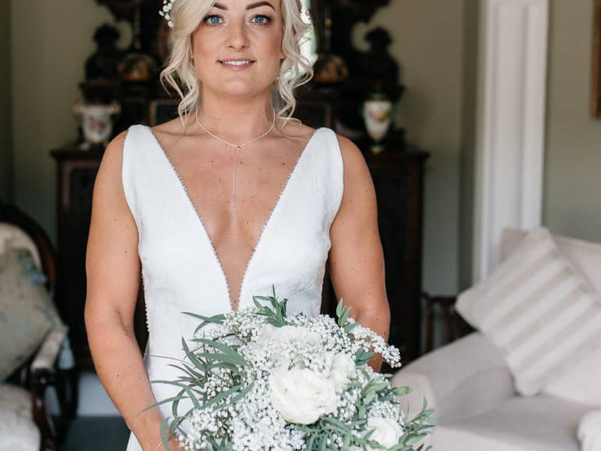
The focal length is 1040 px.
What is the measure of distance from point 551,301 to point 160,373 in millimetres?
2282

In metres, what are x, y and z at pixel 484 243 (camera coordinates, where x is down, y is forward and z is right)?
(0.08, 4.69, 0.81)

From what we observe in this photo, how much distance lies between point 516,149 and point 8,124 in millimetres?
2369

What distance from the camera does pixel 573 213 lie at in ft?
15.4

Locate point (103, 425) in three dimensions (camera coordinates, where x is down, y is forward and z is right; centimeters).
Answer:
(93, 486, -92)

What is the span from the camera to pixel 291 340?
5.04 ft

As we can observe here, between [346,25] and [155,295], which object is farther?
[346,25]

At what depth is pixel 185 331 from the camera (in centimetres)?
182

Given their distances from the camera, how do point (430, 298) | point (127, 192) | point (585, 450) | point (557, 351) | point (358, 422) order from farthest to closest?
point (430, 298), point (557, 351), point (585, 450), point (127, 192), point (358, 422)

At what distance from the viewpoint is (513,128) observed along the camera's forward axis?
4.60 meters

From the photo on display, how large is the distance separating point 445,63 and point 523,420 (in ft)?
7.19

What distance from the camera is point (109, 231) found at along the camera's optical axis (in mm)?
1813

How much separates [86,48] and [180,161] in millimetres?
3387

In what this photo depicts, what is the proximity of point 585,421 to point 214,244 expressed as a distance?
1800mm

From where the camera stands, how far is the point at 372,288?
190cm

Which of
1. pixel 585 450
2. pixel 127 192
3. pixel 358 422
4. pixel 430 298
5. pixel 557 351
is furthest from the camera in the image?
pixel 430 298

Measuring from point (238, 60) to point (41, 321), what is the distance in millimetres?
2450

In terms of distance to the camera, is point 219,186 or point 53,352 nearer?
point 219,186

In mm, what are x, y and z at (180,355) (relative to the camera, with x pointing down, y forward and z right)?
(228, 1847, -212)

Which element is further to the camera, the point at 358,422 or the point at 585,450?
the point at 585,450

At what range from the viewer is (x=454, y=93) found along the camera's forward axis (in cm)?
520

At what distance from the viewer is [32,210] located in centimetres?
511

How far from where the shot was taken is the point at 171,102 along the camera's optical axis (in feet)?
15.3
